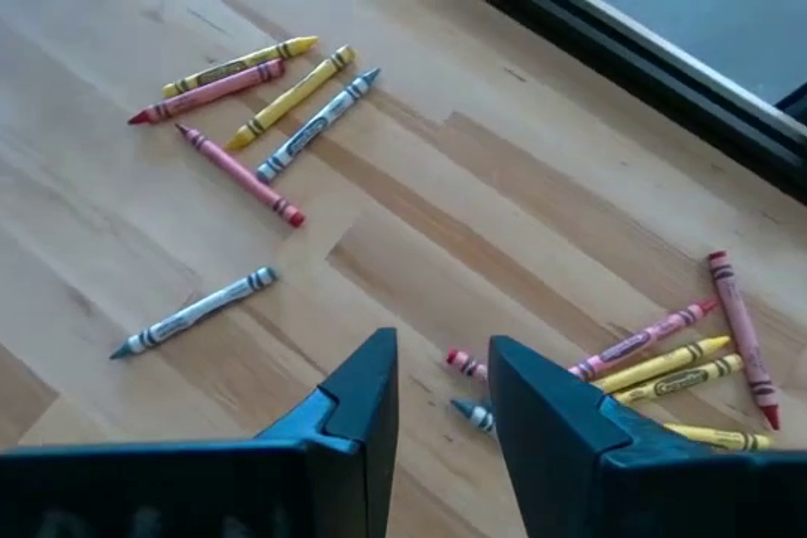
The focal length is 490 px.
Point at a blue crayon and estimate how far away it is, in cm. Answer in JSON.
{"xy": [272, 166], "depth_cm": 26.2}
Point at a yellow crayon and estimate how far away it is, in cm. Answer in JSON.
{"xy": [286, 102], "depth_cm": 27.2}
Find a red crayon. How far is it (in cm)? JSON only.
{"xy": [206, 147], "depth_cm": 26.5}
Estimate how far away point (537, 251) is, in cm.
26.1
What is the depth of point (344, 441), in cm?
6.1
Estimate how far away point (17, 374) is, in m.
0.244
